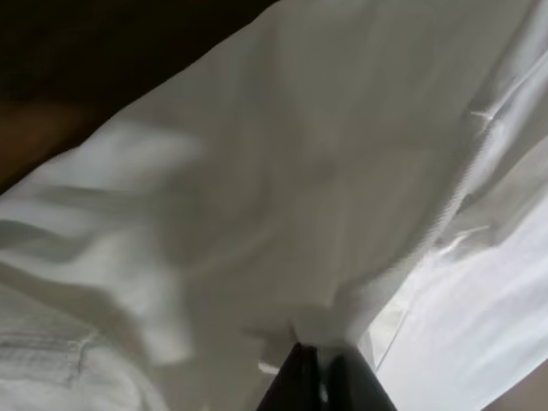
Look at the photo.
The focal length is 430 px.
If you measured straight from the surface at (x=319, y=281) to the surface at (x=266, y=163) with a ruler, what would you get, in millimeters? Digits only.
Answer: 54
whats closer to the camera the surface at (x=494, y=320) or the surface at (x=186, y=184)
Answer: surface at (x=186, y=184)
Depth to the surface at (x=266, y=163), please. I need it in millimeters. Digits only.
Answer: 172
